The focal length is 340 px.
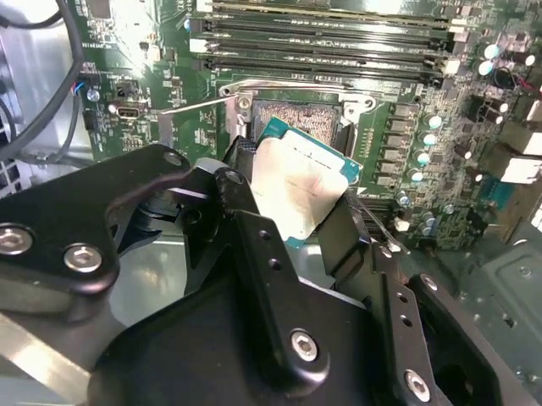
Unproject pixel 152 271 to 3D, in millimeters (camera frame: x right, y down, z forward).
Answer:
(-85, 51, 244)

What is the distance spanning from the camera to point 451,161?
24.5 centimetres

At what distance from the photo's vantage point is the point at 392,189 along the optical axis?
25.6 centimetres

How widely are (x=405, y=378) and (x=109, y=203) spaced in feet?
0.250

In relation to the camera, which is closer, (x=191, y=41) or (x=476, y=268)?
(x=191, y=41)

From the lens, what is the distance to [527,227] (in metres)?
0.228

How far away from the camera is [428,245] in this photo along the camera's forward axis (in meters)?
0.285

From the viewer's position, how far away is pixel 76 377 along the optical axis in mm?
56

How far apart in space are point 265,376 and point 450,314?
0.071m

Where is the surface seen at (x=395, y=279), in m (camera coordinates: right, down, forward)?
(0.041, 0.026, 0.109)

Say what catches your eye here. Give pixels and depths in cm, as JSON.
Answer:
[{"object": "open cpu socket", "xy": [296, 118], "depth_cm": 22.5}]

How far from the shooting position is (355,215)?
0.465 ft

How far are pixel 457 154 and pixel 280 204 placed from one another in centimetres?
16.4

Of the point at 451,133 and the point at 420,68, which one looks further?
the point at 451,133

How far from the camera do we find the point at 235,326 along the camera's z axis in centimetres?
7.0

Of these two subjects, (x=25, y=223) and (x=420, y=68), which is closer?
(x=25, y=223)

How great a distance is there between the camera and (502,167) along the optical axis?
0.723ft

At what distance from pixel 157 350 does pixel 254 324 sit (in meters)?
0.020
